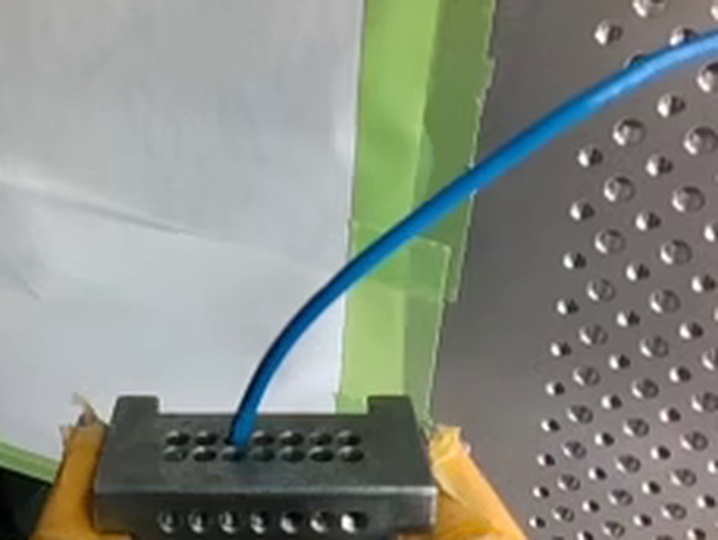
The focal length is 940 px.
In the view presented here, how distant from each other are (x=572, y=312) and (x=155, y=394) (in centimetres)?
22.4

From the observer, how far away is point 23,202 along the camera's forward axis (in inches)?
17.56

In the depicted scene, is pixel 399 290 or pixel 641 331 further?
pixel 399 290

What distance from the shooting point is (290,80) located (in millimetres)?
334

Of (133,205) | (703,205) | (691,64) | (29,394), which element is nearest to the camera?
(691,64)

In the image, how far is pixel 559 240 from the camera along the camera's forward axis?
33.1cm

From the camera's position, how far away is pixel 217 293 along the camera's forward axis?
16.23 inches

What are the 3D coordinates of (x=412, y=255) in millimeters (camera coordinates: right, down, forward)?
(19, -5, 355)

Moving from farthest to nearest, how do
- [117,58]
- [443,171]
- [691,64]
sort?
[117,58] → [443,171] → [691,64]

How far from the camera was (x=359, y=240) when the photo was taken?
0.361 m

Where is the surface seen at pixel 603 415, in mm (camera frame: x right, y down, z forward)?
(92, 56, 369)

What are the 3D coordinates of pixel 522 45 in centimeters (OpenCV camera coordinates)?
(4.8, -6.7, 29.6)

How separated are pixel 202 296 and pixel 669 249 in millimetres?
195

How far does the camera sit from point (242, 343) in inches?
16.62

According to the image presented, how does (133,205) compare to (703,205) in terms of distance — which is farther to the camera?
(133,205)

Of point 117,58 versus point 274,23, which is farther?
point 117,58

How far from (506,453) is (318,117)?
0.163 meters

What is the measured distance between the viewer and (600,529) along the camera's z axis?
407mm

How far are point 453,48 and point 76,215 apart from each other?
208 mm

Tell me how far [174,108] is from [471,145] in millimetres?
120

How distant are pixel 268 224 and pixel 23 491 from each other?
0.698 m

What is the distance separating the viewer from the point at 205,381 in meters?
0.448

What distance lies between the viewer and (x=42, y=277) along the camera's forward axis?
46.9cm
